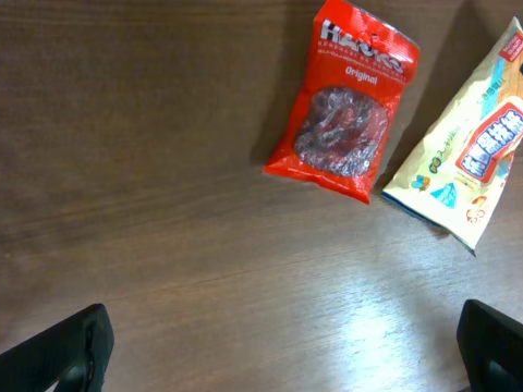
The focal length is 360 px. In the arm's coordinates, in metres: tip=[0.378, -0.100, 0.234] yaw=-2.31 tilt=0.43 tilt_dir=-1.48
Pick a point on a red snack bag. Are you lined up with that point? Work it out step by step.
Red snack bag: pixel (363, 58)
Where the gripper would land: (206, 196)
Gap right in the picture ≈ 0.133 m
Gap up in the picture ≈ 0.126 m
Picture right, in the arm's axes = (cos(yaw), sin(yaw)) = (cos(-2.31), sin(-2.31)) = (-0.674, -0.739)
Picture up, in the arm's axes = (-sin(yaw), cos(yaw)) = (0.739, -0.674)
Move = gap right * picture right + gap up * picture up = 0.133 * (-0.674, -0.739) + 0.126 * (0.739, -0.674) = (0.003, -0.183) m
Target = tip + move = (0.378, -0.100) + (0.003, -0.183) = (0.381, -0.283) m
Length of the move = sqrt(0.003^2 + (-0.183)^2) = 0.183 m
Lined up (within 0.02 m)? 0.183 >= 0.02, so no
